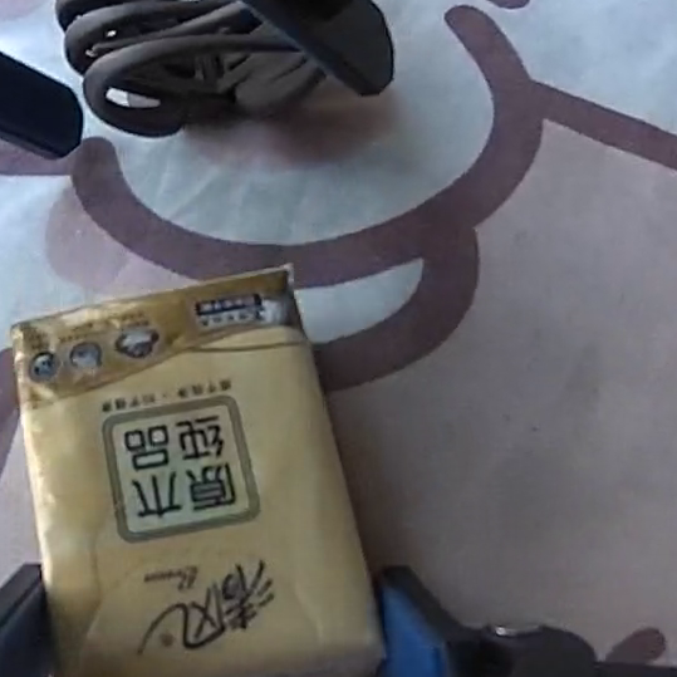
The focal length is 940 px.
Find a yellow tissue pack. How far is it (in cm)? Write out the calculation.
Position in the image: (192, 504)
Endpoints: (37, 529), (341, 470)
Span in pixels = √((341 - 37)² + (529 - 470)²) = 310 px
Physical span ≈ 4.6 cm
Distance = focal length × physical span / span in pixels = 940 × 4.6 / 310 = 13.9 cm
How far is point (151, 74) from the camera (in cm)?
18.0
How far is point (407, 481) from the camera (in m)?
0.178
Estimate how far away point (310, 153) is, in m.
0.217
